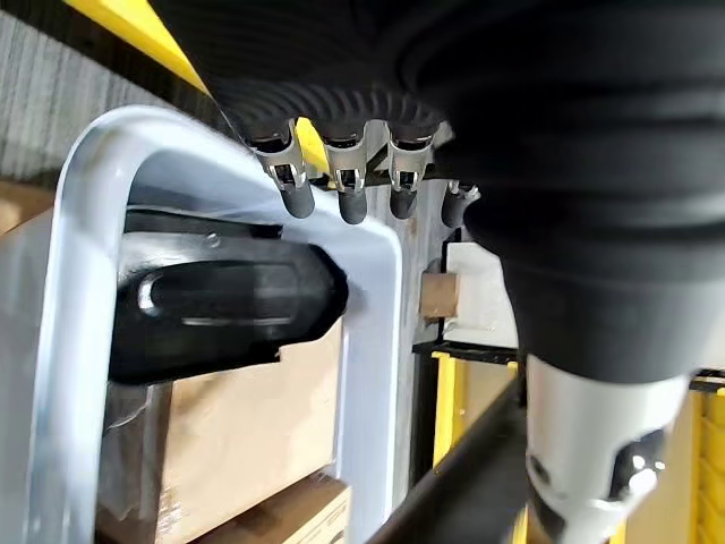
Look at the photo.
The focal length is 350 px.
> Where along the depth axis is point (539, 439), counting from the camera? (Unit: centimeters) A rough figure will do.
8cm
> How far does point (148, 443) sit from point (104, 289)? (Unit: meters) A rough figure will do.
0.21m
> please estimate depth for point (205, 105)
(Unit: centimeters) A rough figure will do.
67cm
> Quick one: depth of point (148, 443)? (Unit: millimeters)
330mm
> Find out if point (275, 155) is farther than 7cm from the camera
yes
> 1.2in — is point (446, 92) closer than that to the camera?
no
